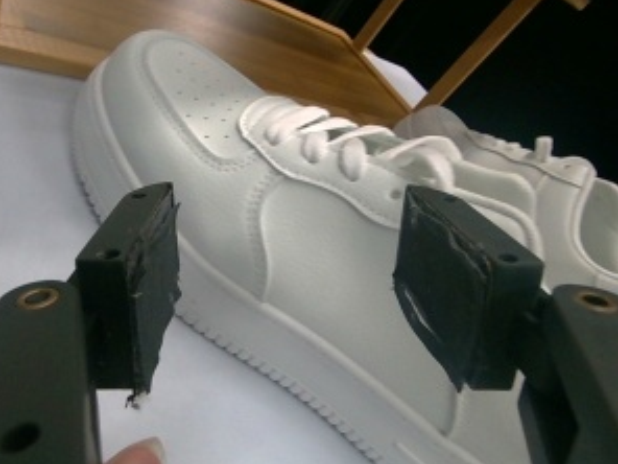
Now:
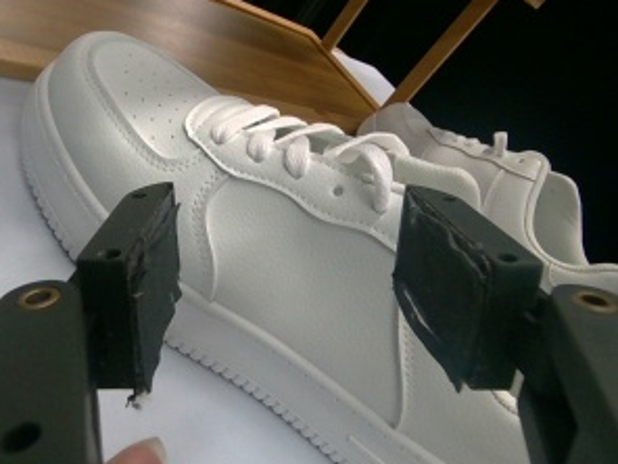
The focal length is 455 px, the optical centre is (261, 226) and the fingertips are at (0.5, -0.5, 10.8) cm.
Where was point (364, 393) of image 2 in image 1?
[414, 399]
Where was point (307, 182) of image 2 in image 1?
[364, 185]
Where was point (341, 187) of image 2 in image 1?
[398, 190]
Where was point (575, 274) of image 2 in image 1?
out of view
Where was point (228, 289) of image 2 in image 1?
[281, 290]
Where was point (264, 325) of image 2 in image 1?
[314, 327]
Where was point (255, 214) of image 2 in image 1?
[309, 215]
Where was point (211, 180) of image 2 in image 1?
[266, 180]
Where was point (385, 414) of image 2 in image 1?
[436, 421]
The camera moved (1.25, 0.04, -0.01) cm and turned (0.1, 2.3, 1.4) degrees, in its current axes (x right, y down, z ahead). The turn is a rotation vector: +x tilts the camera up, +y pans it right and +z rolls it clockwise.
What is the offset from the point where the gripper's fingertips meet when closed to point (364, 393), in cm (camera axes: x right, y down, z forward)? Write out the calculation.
Match in image 1: (414, 399)
Lens distortion: small
Corrected for the turn = (414, 399) rotated by (-0.1, -2.3, -1.4) degrees = (398, 394)
Parallax in x = 398 − 364 = 34 px
Pixels from centre = 398 − 261 = 137 px
Depth = (focal length × move right − pixels from centre × move ahead) ÷ parallax = (455 × 1.25 − 137 × (-0.01)) ÷ 34 = (568.75 − (-1.37)) ÷ 34 = 570.12 ÷ 34 = 16.8 cm
Right of the camera = (x − centre x) × depth ÷ focal length = (364 − 261) × 16.8 ÷ 455 = 3.8 cm
Down from the camera = (y − centre y) × depth ÷ focal length = (393 − 226) × 16.8 ÷ 455 = 6.2 cm
From the fingertips = (right, down, depth) − fingertips = (3.8, 6.2, 16.8) − (0.5, -0.5, 10.8) = (3.3, 6.7, 6.0) cm
Would closing now pinch that exact spot? no
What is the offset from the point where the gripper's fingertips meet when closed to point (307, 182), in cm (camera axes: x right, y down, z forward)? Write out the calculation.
Match in image 1: (364, 185)
Lens distortion: small
Corrected for the turn = (364, 185) rotated by (-0.1, -2.3, -1.4) degrees = (344, 184)
Parallax in x = 344 − 307 = 37 px
Pixels from centre = 344 − 261 = 83 px
Depth = (focal length × move right − pixels from centre × move ahead) ÷ parallax = (455 × 1.25 − 83 × (-0.01)) ÷ 37 = (568.75 − (-0.83)) ÷ 37 = 569.58 ÷ 37 = 15.4 cm
Right of the camera = (x − centre x) × depth ÷ focal length = (307 − 261) × 15.4 ÷ 455 = 1.6 cm
Down from the camera = (y − centre y) × depth ÷ focal length = (182 − 226) × 15.4 ÷ 455 = -1.5 cm
From the fingertips = (right, down, depth) − fingertips = (1.6, -1.5, 15.4) − (0.5, -0.5, 10.8) = (1.1, -1.0, 4.6) cm
Would closing now pinch that exact spot? no
